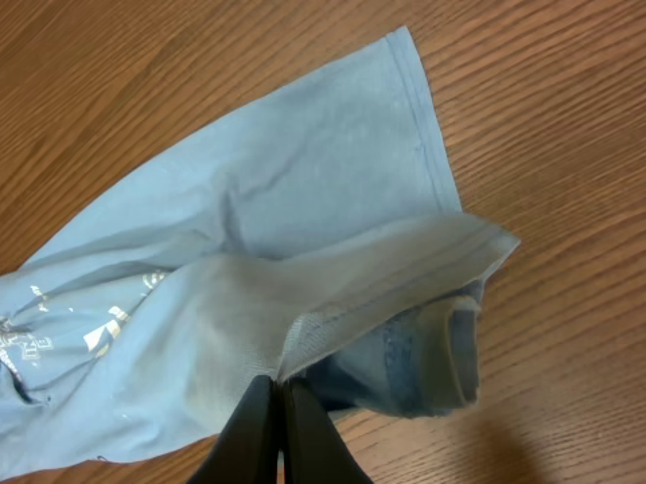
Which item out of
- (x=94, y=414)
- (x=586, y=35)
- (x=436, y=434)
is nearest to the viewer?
(x=586, y=35)

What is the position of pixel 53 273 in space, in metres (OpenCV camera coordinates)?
(-0.247, 0.029, 0.376)

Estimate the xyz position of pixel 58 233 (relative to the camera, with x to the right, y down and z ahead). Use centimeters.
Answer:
(-24.3, -0.8, 37.7)

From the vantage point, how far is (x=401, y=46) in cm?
32.0

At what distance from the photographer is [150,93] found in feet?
1.18

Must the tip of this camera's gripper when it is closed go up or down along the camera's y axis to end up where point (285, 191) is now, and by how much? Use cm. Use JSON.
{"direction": "up", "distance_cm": 7.3}

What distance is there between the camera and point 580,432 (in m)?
0.32

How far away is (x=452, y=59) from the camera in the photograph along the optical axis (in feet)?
1.04

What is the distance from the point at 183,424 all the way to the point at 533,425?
0.27 metres

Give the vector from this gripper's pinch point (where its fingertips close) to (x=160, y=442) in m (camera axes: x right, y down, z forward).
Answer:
(-0.134, 0.144, 0.278)

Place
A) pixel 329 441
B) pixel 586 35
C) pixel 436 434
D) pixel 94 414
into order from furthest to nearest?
pixel 94 414 > pixel 436 434 > pixel 586 35 > pixel 329 441

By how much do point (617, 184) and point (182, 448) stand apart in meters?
0.40

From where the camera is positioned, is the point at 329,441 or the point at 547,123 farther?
the point at 547,123

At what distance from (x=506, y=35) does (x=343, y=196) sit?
0.15 metres

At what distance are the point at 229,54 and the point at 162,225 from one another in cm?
15.1

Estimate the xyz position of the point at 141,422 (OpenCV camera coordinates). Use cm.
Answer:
(-15.9, 15.9, 36.8)

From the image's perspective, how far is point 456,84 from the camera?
1.040ft

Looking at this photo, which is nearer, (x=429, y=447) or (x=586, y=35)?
(x=586, y=35)

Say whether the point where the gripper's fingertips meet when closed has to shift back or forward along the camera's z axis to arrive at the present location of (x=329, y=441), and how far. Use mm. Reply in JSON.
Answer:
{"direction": "back", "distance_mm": 30}

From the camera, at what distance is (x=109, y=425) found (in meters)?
0.38

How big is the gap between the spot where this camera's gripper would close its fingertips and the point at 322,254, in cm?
25.0

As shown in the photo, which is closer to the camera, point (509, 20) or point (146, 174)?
point (509, 20)

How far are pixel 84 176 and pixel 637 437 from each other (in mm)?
474

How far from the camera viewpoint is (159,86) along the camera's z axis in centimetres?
35.7

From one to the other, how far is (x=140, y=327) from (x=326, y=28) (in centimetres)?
28.1

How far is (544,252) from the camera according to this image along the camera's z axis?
316 millimetres

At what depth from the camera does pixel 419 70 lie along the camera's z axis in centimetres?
31.9
